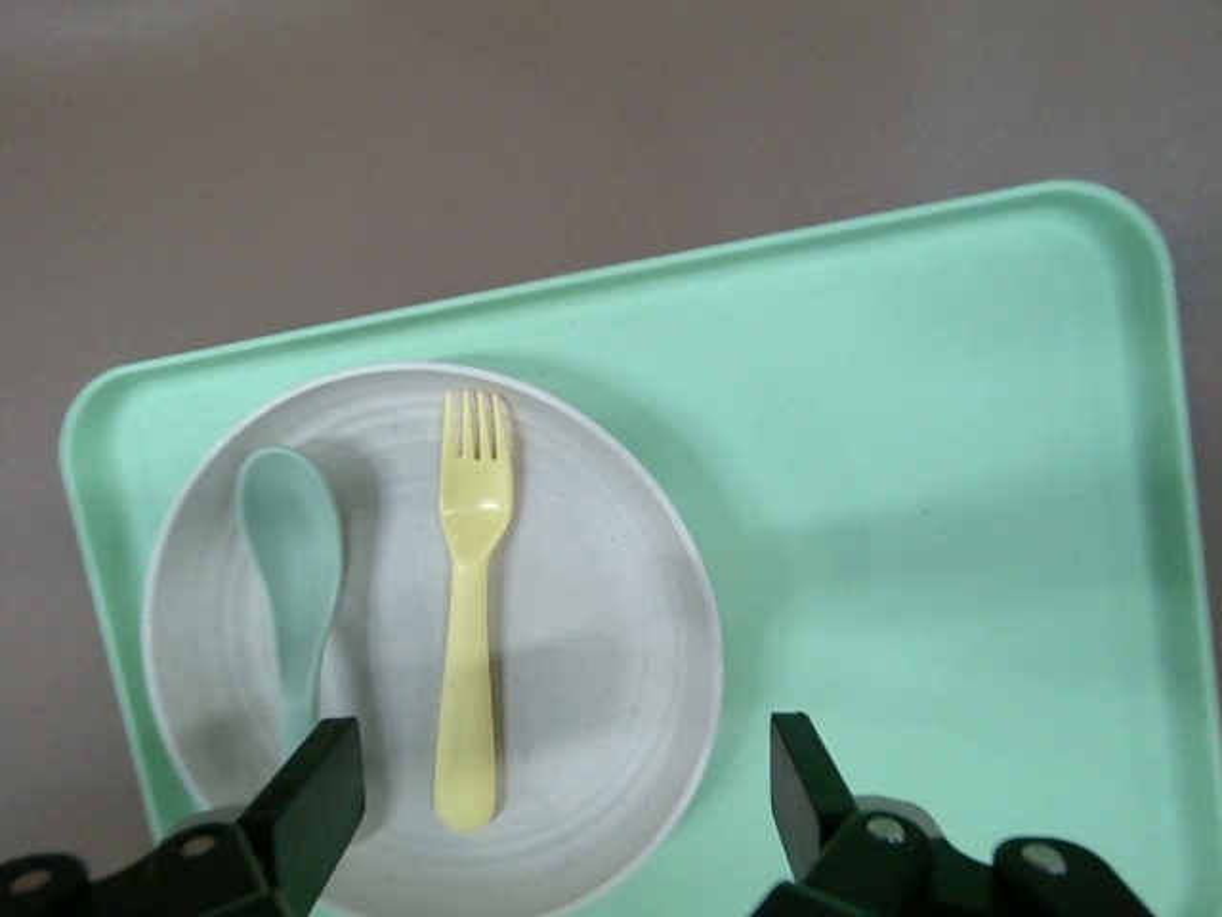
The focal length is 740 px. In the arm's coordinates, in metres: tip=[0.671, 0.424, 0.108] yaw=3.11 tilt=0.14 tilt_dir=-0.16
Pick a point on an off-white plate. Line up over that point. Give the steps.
Off-white plate: at (594, 648)
Going straight down, the gripper lands at: (622, 600)
Offset right in the image ≈ -0.010 m
Offset up in the image ≈ -0.017 m
Image right, in the arm's axes = (cos(yaw), sin(yaw)) = (cos(3.11), sin(3.11)) = (-1.000, 0.032)
Image up, in the arm's axes = (-sin(yaw), cos(yaw)) = (-0.032, -1.000)
Move = offset right · image right + offset up · image up = -0.010 · (-1.000, 0.032) + (-0.017) · (-0.032, -1.000) = (0.011, 0.017) m
Goal = tip + move = (0.671, 0.424) + (0.011, 0.017) = (0.682, 0.441) m
Distance to move = √(0.011² + 0.017²) = 0.02025 m
Lined up already (within 0.02 m)? 0.02025 ≥ 0.02, so no
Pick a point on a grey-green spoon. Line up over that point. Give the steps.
Grey-green spoon: at (293, 572)
Going straight down, the gripper lands at: (622, 600)
Offset right in the image ≈ -0.119 m
Offset up in the image ≈ 0.010 m
Image right, in the arm's axes = (cos(yaw), sin(yaw)) = (cos(3.11), sin(3.11)) = (-1.000, 0.032)
Image up, in the arm's axes = (-sin(yaw), cos(yaw)) = (-0.032, -1.000)
Move = offset right · image right + offset up · image up = -0.119 · (-1.000, 0.032) + 0.010 · (-0.032, -1.000) = (0.119, -0.014) m
Goal = tip + move = (0.671, 0.424) + (0.119, -0.014) = (0.790, 0.410) m
Distance to move = √(0.119² + (-0.014)²) = 0.120 m
Lined up already (within 0.02 m)? 0.120 ≥ 0.02, so no
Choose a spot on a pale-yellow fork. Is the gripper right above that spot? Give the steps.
Pale-yellow fork: at (470, 612)
Going straight down, the gripper lands at: (622, 600)
Offset right in the image ≈ -0.054 m
Offset up in the image ≈ -0.004 m
Image right, in the arm's axes = (cos(yaw), sin(yaw)) = (cos(3.11), sin(3.11)) = (-1.000, 0.032)
Image up, in the arm's axes = (-sin(yaw), cos(yaw)) = (-0.032, -1.000)
Move = offset right · image right + offset up · image up = -0.054 · (-1.000, 0.032) + (-0.004) · (-0.032, -1.000) = (0.054, 0.002) m
Goal = tip + move = (0.671, 0.424) + (0.054, 0.002) = (0.725, 0.426) m
Distance to move = √(0.054² + 0.002²) = 0.054 m
Lined up (within 0.02 m)? 0.054 ≥ 0.02, so no
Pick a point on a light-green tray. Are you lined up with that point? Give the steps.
Light-green tray: at (917, 478)
Going straight down, the gripper lands at: (622, 600)
Offset right in the image ≈ 0.101 m
Offset up in the image ≈ 0.044 m
Image right, in the arm's axes = (cos(yaw), sin(yaw)) = (cos(3.11), sin(3.11)) = (-1.000, 0.032)
Image up, in the arm's axes = (-sin(yaw), cos(yaw)) = (-0.032, -1.000)
Move = offset right · image right + offset up · image up = 0.101 · (-1.000, 0.032) + 0.044 · (-0.032, -1.000) = (-0.102, -0.041) m
Goal = tip + move = (0.671, 0.424) + (-0.102, -0.041) = (0.569, 0.383) m
Distance to move = √((-0.102)² + (-0.041)²) = 0.110 m
Lined up (within 0.02 m)? 0.110 ≥ 0.02, so no
